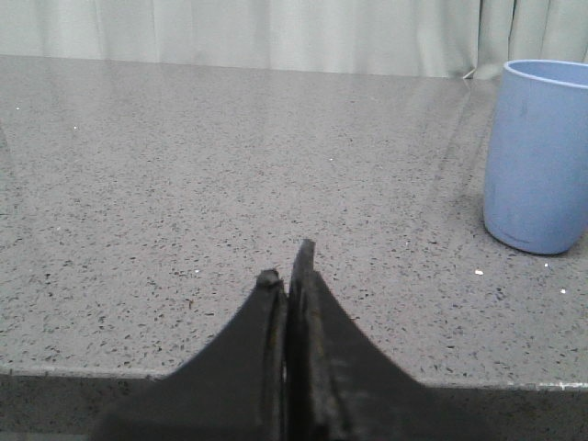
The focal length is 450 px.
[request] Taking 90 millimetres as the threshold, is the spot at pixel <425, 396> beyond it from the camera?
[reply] no
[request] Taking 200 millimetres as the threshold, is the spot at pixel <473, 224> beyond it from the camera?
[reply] yes
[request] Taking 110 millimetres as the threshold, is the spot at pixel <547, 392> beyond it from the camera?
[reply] yes
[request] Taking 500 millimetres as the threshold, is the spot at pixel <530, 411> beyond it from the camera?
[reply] no
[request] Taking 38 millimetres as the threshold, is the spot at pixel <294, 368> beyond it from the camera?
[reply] yes
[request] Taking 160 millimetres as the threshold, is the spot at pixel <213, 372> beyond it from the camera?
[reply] no
